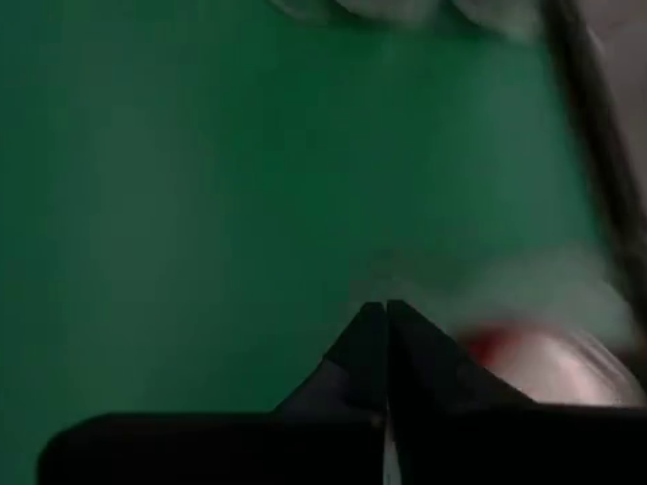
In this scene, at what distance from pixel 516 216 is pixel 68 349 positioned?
292mm

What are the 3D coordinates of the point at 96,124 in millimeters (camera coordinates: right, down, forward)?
(-136, -70, 263)

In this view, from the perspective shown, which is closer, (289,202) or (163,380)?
(163,380)

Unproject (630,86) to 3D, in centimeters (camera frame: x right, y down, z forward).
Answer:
(119.6, -60.7, 167.7)

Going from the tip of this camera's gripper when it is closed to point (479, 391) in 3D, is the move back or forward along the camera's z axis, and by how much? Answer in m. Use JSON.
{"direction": "back", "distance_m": 0.046}

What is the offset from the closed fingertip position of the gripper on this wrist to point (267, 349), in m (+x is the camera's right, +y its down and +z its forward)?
(-0.044, 0.041, 0.139)

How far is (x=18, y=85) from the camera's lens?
26.0 centimetres

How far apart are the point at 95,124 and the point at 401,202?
196 mm

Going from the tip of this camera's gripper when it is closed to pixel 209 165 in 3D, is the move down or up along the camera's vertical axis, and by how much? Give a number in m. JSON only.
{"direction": "up", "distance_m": 0.066}

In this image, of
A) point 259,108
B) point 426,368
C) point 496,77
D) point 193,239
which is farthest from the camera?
point 496,77

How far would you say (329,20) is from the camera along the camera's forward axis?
325 millimetres

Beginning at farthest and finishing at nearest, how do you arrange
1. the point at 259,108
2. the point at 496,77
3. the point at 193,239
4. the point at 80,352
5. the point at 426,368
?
1. the point at 496,77
2. the point at 259,108
3. the point at 193,239
4. the point at 80,352
5. the point at 426,368

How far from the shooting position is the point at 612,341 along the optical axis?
0.30 meters

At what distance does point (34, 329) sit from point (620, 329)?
0.36m

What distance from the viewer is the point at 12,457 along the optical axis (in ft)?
0.68

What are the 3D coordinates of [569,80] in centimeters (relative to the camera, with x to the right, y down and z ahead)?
(20.1, -13.3, 35.3)

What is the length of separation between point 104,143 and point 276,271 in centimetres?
12.7

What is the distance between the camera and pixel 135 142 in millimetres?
266

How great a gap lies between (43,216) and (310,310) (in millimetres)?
157

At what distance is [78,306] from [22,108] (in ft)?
0.40

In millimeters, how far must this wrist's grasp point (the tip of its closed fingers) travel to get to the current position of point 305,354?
151

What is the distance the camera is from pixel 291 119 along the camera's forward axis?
0.29 metres

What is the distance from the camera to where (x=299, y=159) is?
287 mm

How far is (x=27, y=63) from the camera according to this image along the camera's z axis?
265mm

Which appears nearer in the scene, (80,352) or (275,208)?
(80,352)

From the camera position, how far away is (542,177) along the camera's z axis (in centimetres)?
32.6
